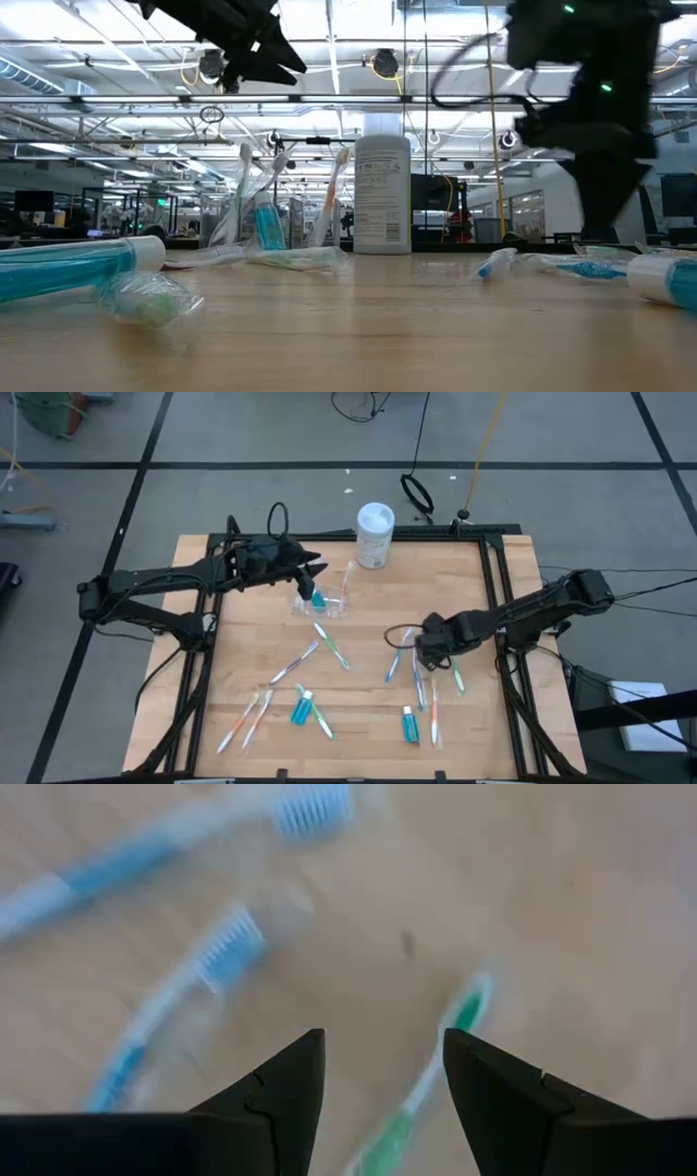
(1) Is the gripper going to be short of the blue toothbrush at column 218, row 959 even after moving 8.7 cm in the direction it points?
[A] Yes
[B] No
Solution: B
(2) In this wrist-cam shot, is the blue toothbrush at column 218, row 959 on the left or the right side of the fingers?
[A] right
[B] left
Solution: B
(3) Give the up/down error between the gripper's forward axis and the blue toothbrush at column 218, row 959, measured in the wrist camera view.
Solution: Up 1.6 cm.
